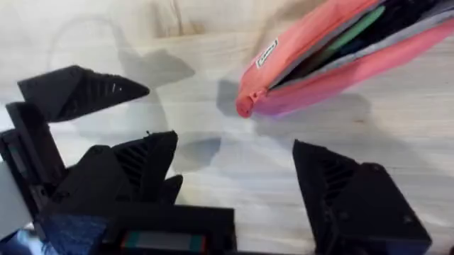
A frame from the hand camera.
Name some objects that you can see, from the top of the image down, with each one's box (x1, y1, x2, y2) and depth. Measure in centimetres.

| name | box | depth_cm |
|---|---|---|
| pink pencil case | [236, 0, 454, 118] | 26.0 |
| green pen | [299, 6, 386, 76] | 23.3 |

